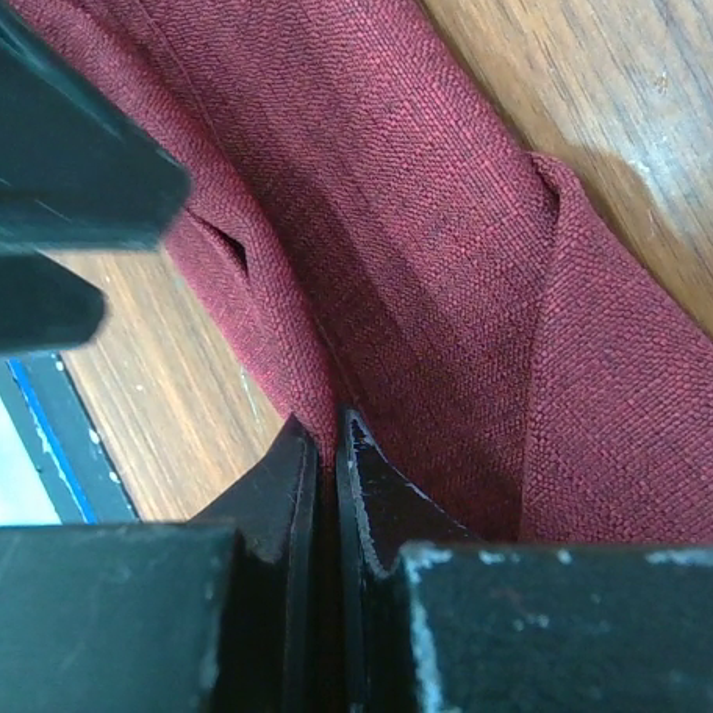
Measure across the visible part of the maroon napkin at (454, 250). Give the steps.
Real size ≈ 8.2 cm
Opposite edges: (274, 402), (558, 164)
Size in the image = √((558 − 274)² + (402 − 164)²) = 371 px
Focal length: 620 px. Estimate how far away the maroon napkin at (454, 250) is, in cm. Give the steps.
Distance = focal length × real size / size in the image = 620 × 8.2 / 371 = 13.7 cm
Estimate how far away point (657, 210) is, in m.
0.107
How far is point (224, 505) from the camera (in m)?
0.088
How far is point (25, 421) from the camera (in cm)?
38.6
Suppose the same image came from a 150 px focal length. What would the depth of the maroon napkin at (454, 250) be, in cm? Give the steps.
Distance = focal length × real size / size in the image = 150 × 8.2 / 371 = 3.3 cm
